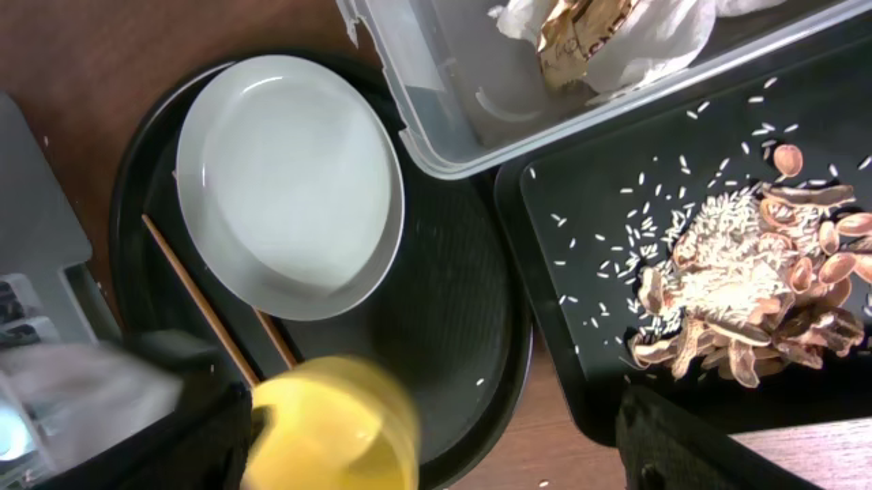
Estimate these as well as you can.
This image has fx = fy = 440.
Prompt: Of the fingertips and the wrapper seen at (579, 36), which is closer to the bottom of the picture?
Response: the fingertips

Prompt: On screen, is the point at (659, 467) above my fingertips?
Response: no

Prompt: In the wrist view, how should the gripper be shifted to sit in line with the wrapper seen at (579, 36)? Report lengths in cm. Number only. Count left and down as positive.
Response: [-7.6, -7.5]

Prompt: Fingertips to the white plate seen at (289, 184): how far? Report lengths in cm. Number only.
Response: 27.0

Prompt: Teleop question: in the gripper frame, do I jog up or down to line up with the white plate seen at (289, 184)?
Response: down

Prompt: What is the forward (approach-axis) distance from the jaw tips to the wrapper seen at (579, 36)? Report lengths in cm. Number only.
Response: 18.4

